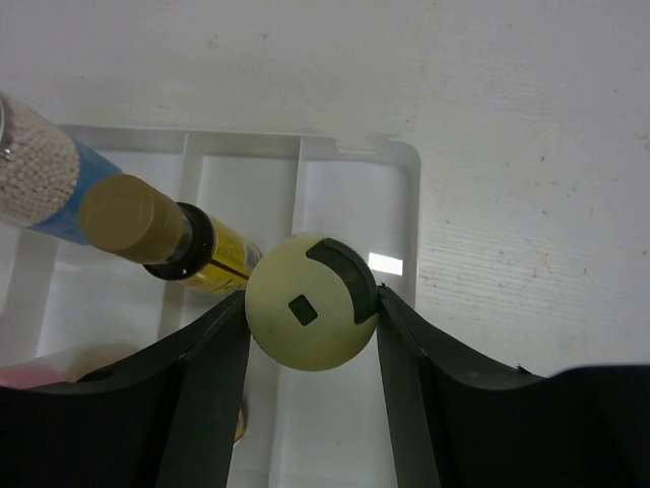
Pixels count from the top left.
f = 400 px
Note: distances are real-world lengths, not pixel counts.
The vector from the point at <255, 298> to the point at <218, 416> has a length of four centimetres.
The range from the camera to the point at <112, 136> is twenty-nine centimetres.
From the viewpoint of this photo, the point at <255, 298> is thirteen centimetres away.
Between the point at <611, 188> and the point at <218, 416>, the one lying at greater depth is the point at <611, 188>.
Comparing the point at <36, 132> and the point at <30, 80>, the more distant object is the point at <30, 80>.
